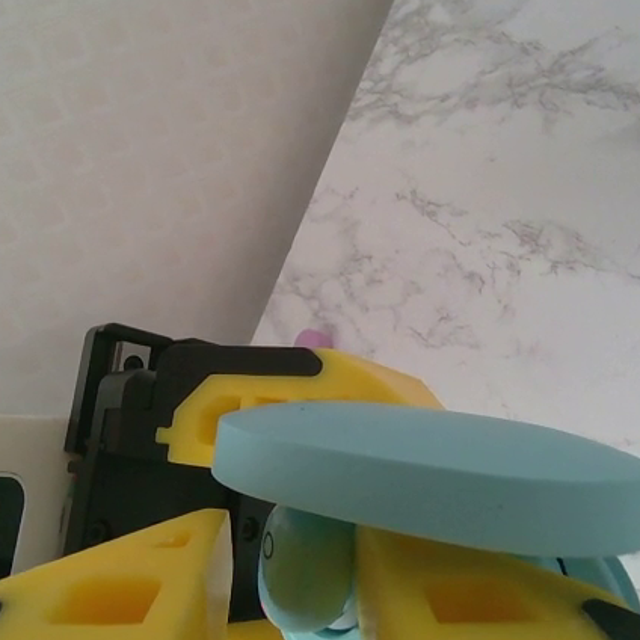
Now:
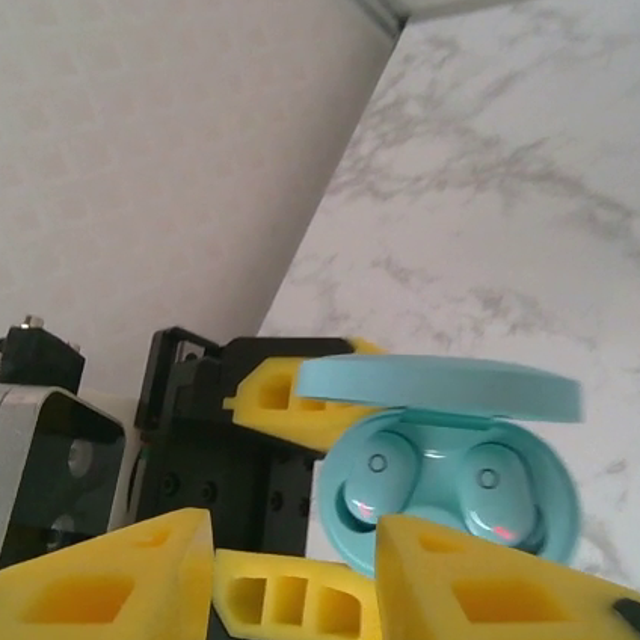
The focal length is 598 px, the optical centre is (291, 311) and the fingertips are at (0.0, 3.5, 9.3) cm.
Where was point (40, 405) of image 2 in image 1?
out of view
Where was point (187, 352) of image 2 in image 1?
[127, 355]
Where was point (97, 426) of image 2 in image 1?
out of view
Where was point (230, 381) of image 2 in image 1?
[164, 405]
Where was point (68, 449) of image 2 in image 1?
out of view
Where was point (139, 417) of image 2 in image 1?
[69, 440]
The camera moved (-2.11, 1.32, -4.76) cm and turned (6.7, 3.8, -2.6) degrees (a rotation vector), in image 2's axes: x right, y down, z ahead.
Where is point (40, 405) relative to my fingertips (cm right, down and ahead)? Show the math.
Match in image 1: out of view, so can't triangulate
Estimated depth: about 12.6 cm
Right of the camera = (x - centre x) * depth / focal length = (40 - 291) * 12.6 / 598 = -5.3 cm
Down from the camera = (y - centre y) * depth / focal length = (405 - 311) * 12.6 / 598 = 2.0 cm
Offset = (right, down, depth) - fingertips = (-5.3, 2.0, 12.6) - (0.0, 3.5, 9.3) = (-5.3, -1.5, 3.3) cm
Would the fingertips close on that exact spot? no
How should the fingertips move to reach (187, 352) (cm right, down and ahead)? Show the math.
Match in image 1: (127, 355)
Lens distortion: small
With the camera's turn undone = (127, 355) rotated by (-6.7, -3.8, 2.6) degrees = (77, 419)
Parallax in x = 77 - 187 = -110 px
Pixels from centre = 77 - 291 = -214 px
Depth = (focal length * move right - pixels from centre * move ahead) / parallax = (598 * (-2.11) - (-214) * (-4.76)) / (-110) = (-1261.78 - 1018.64) / (-110) = -2280.42 / (-110) = 20.7 cm
Right of the camera = (x - centre x) * depth / focal length = (187 - 291) * 20.7 / 598 = -3.6 cm
Down from the camera = (y - centre y) * depth / focal length = (352 - 311) * 20.7 / 598 = 1.4 cm
Offset = (right, down, depth) - fingertips = (-3.6, 1.4, 20.7) - (0.0, 3.5, 9.3) = (-3.6, -2.1, 11.4) cm
Would the fingertips close on that exact spot? no
